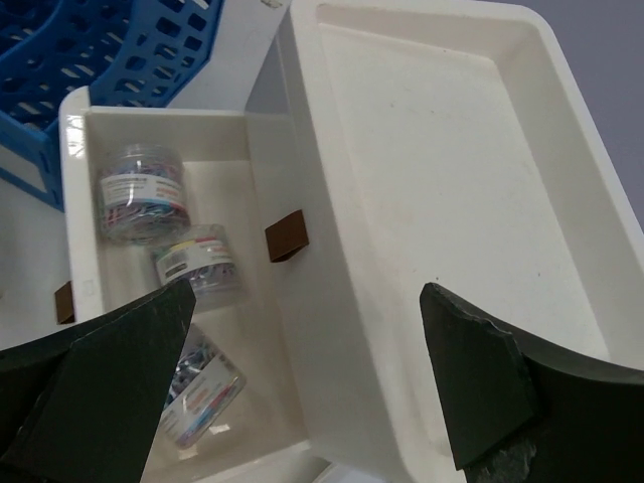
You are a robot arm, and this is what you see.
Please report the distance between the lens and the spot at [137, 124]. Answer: 27.6cm
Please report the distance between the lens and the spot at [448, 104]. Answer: 26.1cm
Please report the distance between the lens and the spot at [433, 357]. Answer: 13.6cm
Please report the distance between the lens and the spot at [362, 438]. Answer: 18.9cm
